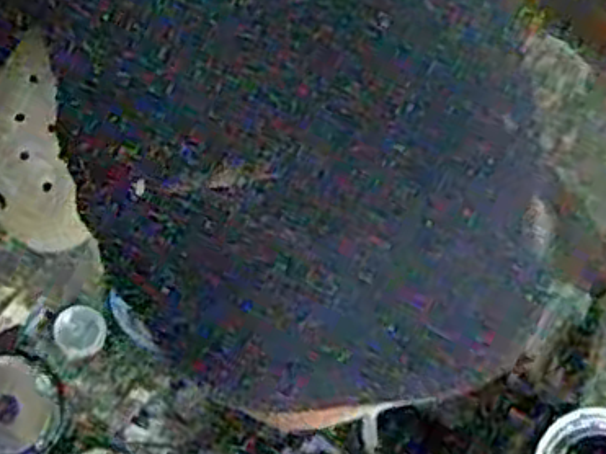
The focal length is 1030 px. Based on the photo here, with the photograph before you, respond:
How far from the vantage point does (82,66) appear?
65.6cm

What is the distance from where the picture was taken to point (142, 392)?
2.284 feet

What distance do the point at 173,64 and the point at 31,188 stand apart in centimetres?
12.3

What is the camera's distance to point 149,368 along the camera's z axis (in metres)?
0.701

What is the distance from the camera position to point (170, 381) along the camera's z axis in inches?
27.68

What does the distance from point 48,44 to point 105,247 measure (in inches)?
5.75

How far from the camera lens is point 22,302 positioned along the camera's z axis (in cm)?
69.1

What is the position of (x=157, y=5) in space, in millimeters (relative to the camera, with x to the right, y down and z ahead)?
(-92, -141, 646)

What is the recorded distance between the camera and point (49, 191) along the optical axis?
659mm

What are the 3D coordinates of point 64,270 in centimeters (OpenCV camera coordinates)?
(-16.4, 3.0, 69.9)

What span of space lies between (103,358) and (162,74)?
196 millimetres

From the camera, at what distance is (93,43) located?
64.6 centimetres

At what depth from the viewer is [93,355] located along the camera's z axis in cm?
69.2

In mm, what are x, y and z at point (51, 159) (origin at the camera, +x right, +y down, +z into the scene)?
(-165, -44, 660)

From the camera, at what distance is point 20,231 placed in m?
0.661
